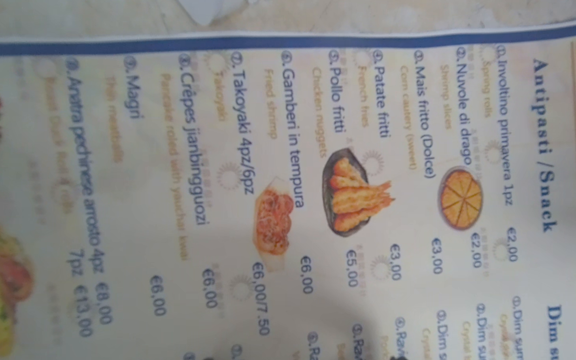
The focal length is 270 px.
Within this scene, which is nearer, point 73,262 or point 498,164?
point 73,262

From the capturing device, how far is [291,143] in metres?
0.092

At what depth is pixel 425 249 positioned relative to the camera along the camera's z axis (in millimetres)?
94

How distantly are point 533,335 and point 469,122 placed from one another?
0.084m

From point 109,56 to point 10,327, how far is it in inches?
3.19

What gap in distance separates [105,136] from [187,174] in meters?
0.026

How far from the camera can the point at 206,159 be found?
0.089 m

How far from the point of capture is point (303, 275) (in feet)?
0.284

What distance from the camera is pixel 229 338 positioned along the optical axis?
8.1 cm

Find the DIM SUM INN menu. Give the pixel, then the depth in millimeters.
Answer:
[318,129], 94 millimeters

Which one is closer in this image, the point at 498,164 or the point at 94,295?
the point at 94,295

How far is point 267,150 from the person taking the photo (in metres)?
0.091

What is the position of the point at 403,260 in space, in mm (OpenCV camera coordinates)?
(42, 27, 92)

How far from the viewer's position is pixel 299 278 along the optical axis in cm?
8.6

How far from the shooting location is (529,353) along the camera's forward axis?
0.095 meters

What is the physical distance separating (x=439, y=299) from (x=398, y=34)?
0.092 metres

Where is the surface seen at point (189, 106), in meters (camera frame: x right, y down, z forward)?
(-0.031, -0.021, 0.090)
